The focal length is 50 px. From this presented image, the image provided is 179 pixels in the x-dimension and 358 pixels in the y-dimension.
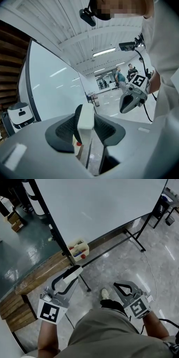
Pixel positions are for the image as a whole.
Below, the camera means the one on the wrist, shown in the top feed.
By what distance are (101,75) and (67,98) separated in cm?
454.6

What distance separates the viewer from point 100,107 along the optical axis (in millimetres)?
2775

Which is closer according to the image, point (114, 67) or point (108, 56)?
point (108, 56)

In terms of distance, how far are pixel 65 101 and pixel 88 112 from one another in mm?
432

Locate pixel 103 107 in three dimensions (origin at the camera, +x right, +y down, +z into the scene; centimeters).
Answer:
(71.3, 94.2, 267.3)

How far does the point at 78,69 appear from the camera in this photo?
3729mm

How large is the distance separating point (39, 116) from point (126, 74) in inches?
241.33

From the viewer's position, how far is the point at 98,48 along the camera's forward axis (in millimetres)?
2208

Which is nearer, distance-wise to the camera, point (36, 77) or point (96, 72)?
point (36, 77)

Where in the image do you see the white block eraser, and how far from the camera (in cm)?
(85, 119), 8.7 cm

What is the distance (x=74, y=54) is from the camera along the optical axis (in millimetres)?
2097

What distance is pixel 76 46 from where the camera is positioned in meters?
1.724

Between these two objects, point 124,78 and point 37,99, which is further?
point 124,78

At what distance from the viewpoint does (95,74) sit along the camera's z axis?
464.1 cm

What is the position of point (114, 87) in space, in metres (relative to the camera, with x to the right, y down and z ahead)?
(2.558, -0.269, 5.272)

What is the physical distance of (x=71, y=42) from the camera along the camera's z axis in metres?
1.250

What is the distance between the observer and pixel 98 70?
14.494 feet

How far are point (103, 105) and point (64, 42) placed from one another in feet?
10.945
